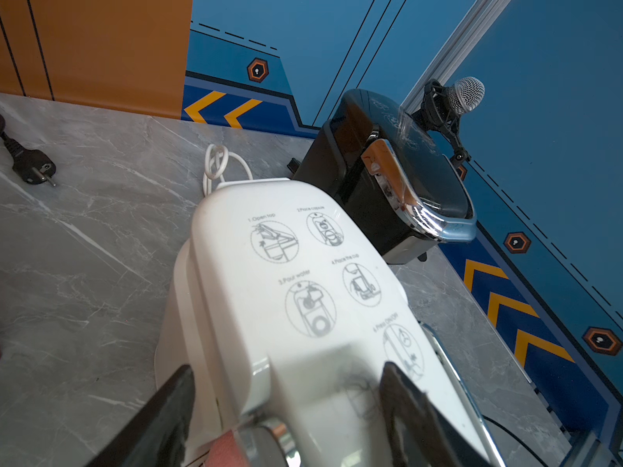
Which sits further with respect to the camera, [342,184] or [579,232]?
[579,232]

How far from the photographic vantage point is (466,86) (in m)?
0.424

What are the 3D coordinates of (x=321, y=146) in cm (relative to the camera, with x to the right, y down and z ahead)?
(1.1, -10.2, 32.8)

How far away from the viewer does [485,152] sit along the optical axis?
64.4 cm

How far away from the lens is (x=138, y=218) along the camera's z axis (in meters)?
0.338

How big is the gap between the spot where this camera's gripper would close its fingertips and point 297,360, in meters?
0.007

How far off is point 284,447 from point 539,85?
0.747 meters

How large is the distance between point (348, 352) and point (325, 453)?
0.104ft

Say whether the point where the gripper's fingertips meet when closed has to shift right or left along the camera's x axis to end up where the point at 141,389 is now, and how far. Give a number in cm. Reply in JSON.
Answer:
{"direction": "left", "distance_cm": 16.0}

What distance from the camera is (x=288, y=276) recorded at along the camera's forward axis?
0.115 metres

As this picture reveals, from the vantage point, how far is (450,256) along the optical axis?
2.346ft

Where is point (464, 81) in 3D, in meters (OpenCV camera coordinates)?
(0.235, -0.222, 0.427)

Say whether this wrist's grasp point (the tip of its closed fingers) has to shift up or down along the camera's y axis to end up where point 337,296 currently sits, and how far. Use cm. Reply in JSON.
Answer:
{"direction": "up", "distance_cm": 2.3}

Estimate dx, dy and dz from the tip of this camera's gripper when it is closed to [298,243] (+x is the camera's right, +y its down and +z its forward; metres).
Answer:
(0.002, -0.044, 0.033)

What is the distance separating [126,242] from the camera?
31.4 centimetres

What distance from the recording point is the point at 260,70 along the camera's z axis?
0.520 metres

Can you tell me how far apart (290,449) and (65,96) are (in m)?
0.590

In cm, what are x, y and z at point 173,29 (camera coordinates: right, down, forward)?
(-22.4, -31.0, 39.9)

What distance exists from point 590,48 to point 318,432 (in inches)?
29.20

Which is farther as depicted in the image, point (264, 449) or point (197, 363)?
point (197, 363)

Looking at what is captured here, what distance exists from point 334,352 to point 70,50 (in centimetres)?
54.8

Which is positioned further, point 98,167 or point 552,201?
point 552,201

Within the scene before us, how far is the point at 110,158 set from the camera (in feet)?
1.203

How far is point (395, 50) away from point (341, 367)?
69.8cm

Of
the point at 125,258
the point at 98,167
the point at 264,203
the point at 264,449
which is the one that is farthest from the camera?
the point at 98,167

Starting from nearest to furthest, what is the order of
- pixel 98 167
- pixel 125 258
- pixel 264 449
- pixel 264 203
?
pixel 264 449, pixel 264 203, pixel 125 258, pixel 98 167

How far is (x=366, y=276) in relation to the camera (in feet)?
0.445
